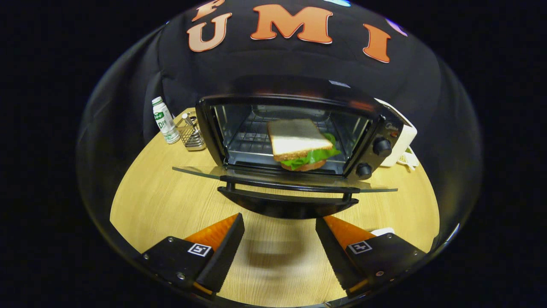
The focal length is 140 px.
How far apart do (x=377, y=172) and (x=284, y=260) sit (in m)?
0.337

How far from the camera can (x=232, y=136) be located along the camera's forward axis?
26.6 cm

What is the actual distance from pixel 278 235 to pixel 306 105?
230mm

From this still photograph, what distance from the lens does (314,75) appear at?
1.602 feet

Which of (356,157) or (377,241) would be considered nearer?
(377,241)

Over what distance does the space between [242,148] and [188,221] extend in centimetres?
20.1

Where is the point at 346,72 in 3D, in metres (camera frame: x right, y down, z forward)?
(0.304, -0.437, 0.443)

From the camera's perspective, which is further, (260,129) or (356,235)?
(260,129)

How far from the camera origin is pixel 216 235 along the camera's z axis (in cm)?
9.0

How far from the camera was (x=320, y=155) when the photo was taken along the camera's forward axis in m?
0.194

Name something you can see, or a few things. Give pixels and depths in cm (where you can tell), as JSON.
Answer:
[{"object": "small bottle", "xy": [165, 120], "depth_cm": 29.2}, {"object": "toaster oven", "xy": [295, 137], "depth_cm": 21.4}, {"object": "white appliance", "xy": [404, 141]}, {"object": "wire rack", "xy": [252, 141]}, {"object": "desk", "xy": [171, 201], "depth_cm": 22.0}, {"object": "wire mesh holder", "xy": [191, 133]}]

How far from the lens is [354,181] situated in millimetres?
252

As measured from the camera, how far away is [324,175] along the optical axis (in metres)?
0.256

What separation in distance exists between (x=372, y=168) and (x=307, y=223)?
0.166 m

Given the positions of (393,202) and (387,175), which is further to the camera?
(387,175)

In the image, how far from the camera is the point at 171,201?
0.725 ft

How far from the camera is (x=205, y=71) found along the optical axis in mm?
508

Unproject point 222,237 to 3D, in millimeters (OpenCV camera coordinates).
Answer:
(-44, 71, 89)
